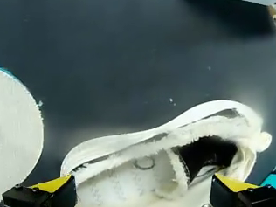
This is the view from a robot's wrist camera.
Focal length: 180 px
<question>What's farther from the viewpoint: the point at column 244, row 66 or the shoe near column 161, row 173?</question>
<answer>point at column 244, row 66</answer>
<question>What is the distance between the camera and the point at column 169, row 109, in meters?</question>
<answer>0.219</answer>
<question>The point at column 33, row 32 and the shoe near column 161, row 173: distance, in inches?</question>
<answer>8.3</answer>
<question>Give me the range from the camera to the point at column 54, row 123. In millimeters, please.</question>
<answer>172</answer>
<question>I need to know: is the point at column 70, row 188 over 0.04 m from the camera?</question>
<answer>Yes</answer>
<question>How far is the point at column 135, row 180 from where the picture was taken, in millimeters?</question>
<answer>190</answer>
